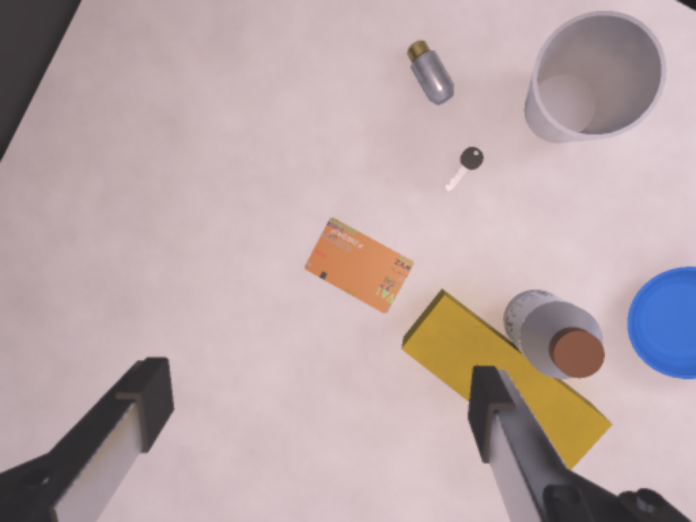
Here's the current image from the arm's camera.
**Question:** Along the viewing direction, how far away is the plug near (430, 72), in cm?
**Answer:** 39.4 centimetres.

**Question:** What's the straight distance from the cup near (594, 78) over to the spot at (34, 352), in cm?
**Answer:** 57.4 centimetres.

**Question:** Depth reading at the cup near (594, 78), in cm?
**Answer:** 38.4 centimetres.

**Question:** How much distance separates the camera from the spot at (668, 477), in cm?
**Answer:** 41.1 centimetres.

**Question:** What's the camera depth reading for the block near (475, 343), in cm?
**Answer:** 38.2 centimetres.

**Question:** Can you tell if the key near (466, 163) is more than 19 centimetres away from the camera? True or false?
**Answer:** True.

